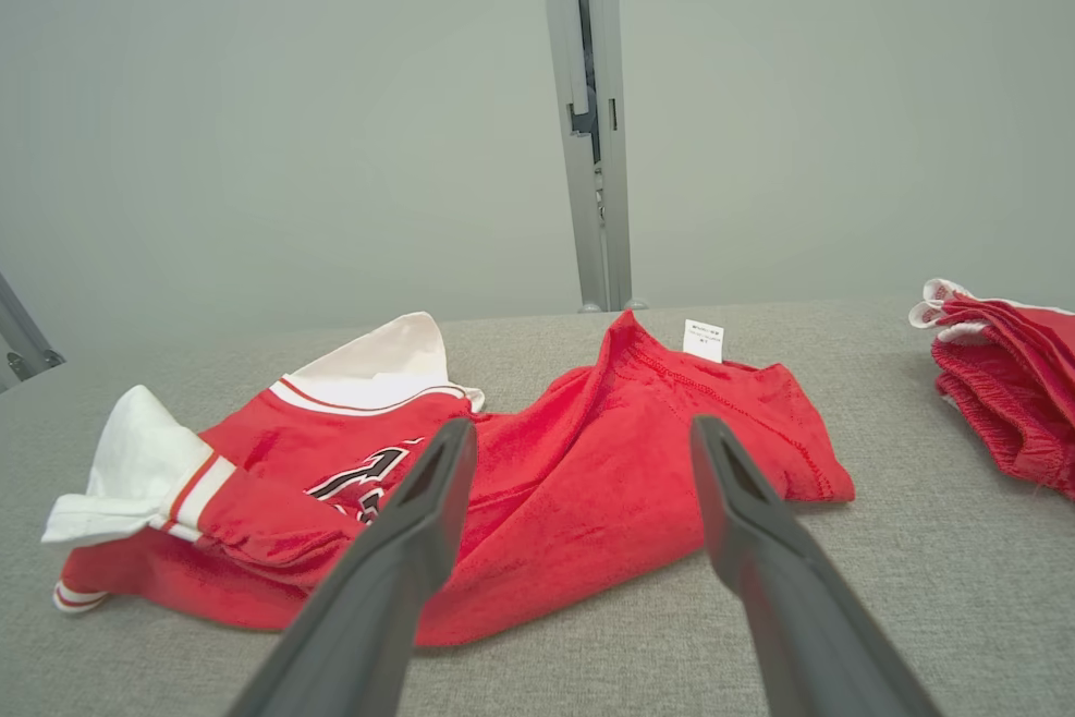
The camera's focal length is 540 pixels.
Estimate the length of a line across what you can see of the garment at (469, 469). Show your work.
Physical span ≈ 39.7 cm
Endpoints: (61, 579), (797, 382)
Span in pixels = √((797 - 61)² + (579 - 382)²) = 762 px
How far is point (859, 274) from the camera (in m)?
0.728
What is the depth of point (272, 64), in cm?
65.5
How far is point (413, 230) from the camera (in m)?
0.757
